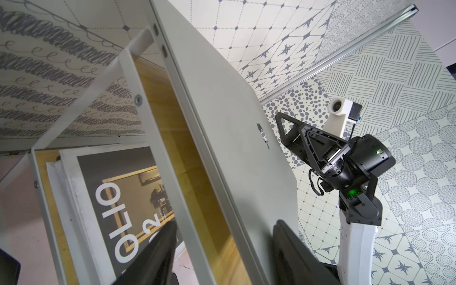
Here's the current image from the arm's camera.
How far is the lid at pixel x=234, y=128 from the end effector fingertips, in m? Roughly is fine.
My estimate: 0.07 meters.
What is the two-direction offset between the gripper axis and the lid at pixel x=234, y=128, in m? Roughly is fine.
Shift 0.01 meters to the right and 0.04 meters up.
